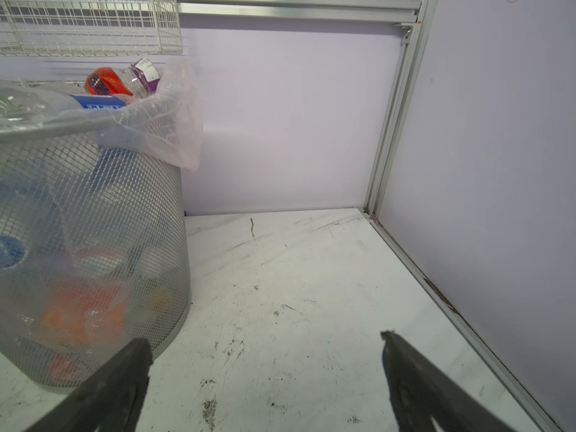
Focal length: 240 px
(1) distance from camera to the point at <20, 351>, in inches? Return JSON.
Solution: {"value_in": 7.9}
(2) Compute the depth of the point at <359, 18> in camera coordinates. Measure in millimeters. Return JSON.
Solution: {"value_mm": 450}
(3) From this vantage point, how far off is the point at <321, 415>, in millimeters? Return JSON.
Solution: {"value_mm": 274}
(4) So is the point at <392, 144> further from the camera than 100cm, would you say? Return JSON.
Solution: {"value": false}
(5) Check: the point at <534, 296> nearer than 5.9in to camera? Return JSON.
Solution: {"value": false}
